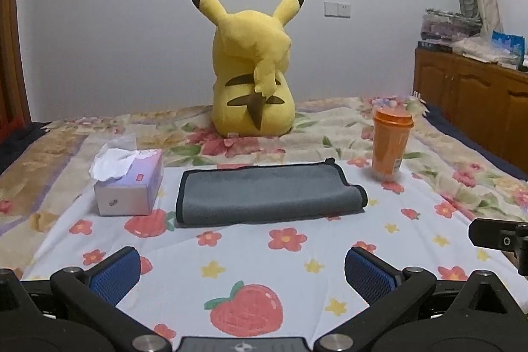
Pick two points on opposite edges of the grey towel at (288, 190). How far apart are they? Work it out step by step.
Real size ≈ 29.5 cm
Opposite edges: (177, 200), (359, 185)
Apparent size = √((359 − 177)² + (200 − 185)²) = 183 px
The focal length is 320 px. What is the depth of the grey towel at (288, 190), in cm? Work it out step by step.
Distance from the camera = focal length × real size / apparent size = 320 × 29.5 / 183 = 51.6 cm
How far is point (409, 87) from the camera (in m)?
1.93
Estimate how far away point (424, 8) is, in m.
1.67
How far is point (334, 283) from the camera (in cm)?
34.8
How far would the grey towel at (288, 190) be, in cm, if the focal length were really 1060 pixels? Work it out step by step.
Distance from the camera = focal length × real size / apparent size = 1060 × 29.5 / 183 = 170.9 cm
